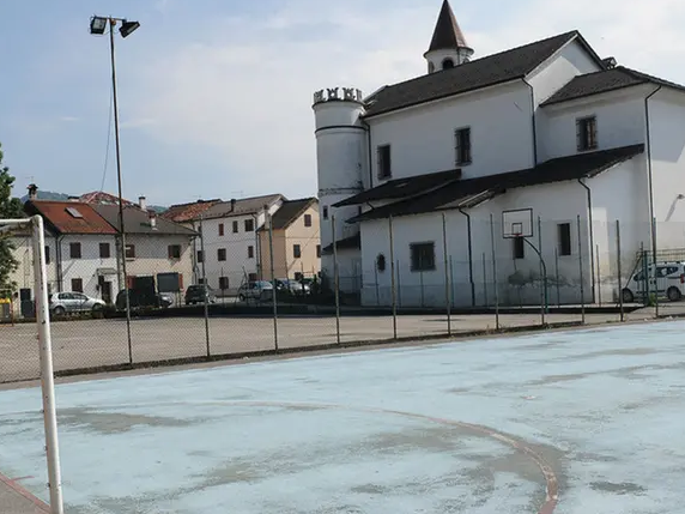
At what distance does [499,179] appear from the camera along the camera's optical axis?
4221 cm

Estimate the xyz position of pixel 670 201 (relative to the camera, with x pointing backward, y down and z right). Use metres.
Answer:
(-39.64, -2.57, 15.29)

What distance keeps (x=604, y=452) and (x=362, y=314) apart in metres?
30.0

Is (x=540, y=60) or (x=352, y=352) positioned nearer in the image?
(x=352, y=352)

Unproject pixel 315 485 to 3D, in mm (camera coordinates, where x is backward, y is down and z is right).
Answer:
(-6425, 1756, -207)

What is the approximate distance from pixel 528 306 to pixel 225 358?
2122cm

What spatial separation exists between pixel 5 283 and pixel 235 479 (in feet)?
123

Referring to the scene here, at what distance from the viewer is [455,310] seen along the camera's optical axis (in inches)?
1381

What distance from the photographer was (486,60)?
4821 centimetres

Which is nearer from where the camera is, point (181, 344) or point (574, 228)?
point (181, 344)

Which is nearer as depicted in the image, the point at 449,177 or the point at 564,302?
the point at 564,302

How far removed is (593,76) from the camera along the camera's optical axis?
139ft

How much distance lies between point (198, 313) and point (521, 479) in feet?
121

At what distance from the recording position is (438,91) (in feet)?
156

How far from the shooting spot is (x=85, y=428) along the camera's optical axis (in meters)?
9.40

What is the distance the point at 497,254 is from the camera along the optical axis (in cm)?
3927

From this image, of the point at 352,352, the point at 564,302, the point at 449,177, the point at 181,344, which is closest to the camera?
the point at 352,352

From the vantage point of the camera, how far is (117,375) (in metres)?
15.4

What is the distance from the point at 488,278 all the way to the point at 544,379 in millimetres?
26254

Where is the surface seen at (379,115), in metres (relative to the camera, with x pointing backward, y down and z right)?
(-50.33, -8.47, 2.18)

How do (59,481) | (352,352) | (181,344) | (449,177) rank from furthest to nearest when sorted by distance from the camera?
(449,177) → (181,344) → (352,352) → (59,481)

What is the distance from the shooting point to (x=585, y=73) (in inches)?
1757

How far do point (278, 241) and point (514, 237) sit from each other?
4319 cm
